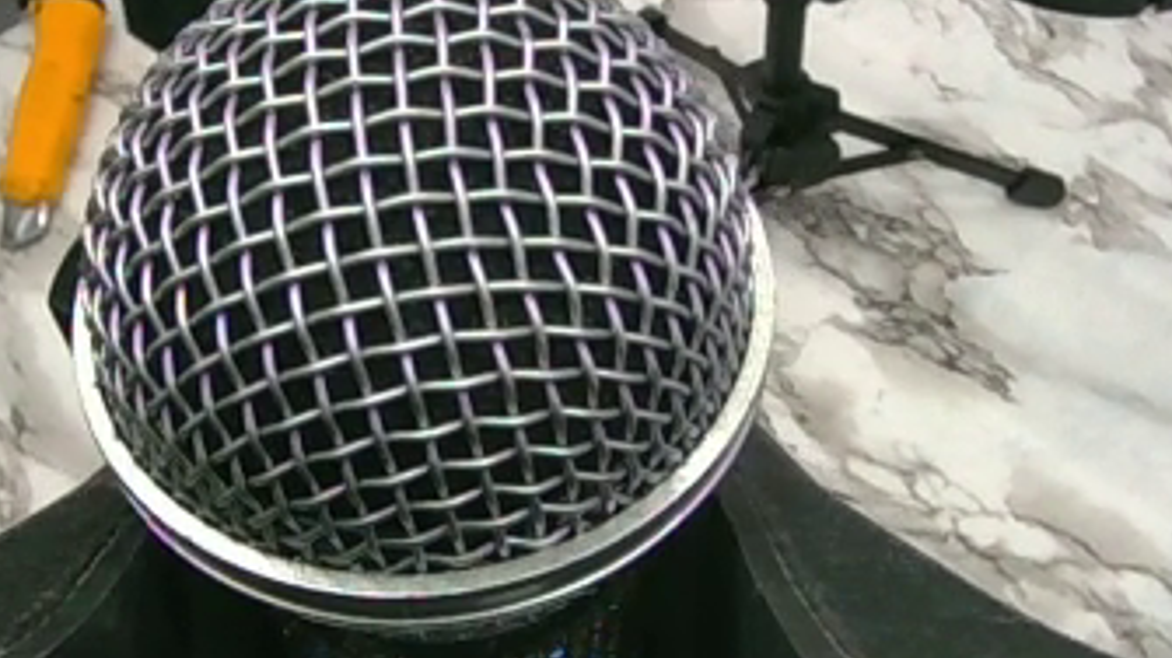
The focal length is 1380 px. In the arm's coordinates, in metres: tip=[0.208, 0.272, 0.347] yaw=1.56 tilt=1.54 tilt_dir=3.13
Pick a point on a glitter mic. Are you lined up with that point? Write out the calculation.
Glitter mic: at (428, 292)
Where the gripper would land if lowered vertically: (464, 409)
Offset right in the image ≈ 0.005 m, after correcting for the viewing angle (in raw pixels, the point is left of the landing spot)
Offset up in the image ≈ -0.025 m, after correcting for the viewing angle (in raw pixels, the point is above the landing spot)
Image right, in the arm's axes = (cos(yaw), sin(yaw)) = (cos(1.56), sin(1.56)) = (0.011, 1.000)
Image up, in the arm's axes = (-sin(yaw), cos(yaw)) = (-1.000, 0.011)
Move = offset right * image right + offset up * image up = 0.005 * (0.011, 1.000) + (-0.025) * (-1.000, 0.011) = (0.025, 0.005) m
Goal = tip + move = (0.208, 0.272) + (0.025, 0.005) = (0.233, 0.277) m
Distance to move = sqrt(0.025^2 + 0.005^2) = 0.025 m
Lined up (within 0.02 m)? 0.025 >= 0.02, so no
